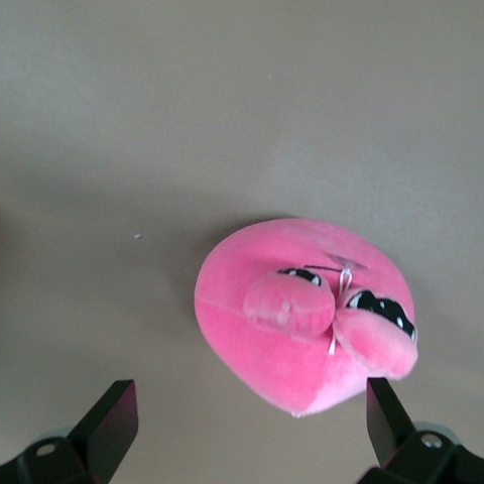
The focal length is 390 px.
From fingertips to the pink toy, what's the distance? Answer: It's 0.063 m.
